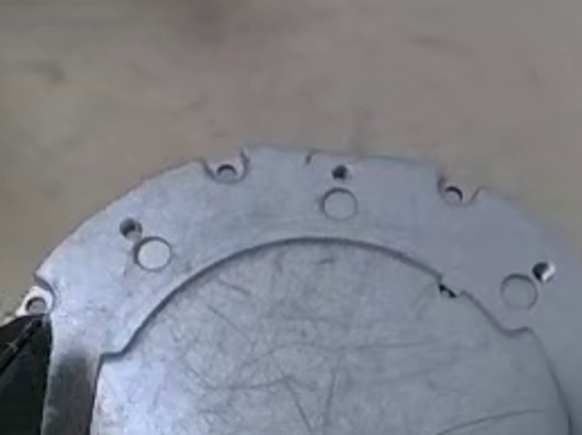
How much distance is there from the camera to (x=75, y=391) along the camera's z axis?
10.5 centimetres

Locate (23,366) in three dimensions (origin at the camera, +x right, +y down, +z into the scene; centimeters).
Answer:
(-2.9, 1.6, 9.6)

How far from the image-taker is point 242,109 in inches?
7.71

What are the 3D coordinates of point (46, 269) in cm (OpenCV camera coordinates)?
(-3.2, 0.7, 11.4)

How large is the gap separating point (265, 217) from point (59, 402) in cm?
3.5

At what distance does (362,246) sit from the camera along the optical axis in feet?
0.373

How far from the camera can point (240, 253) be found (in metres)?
0.112

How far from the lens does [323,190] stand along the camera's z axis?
11.9 centimetres

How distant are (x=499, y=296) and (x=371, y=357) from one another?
0.72 inches

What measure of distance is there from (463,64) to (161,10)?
7.2 cm

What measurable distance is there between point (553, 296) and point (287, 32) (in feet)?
0.381

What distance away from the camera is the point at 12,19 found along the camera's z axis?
208 mm

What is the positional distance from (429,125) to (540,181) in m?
0.026

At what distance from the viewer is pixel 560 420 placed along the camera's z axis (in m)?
0.107

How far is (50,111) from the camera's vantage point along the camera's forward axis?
7.62 inches

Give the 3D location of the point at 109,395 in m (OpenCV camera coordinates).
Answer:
(-0.022, 0.021, 0.104)

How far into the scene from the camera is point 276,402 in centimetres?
10.2
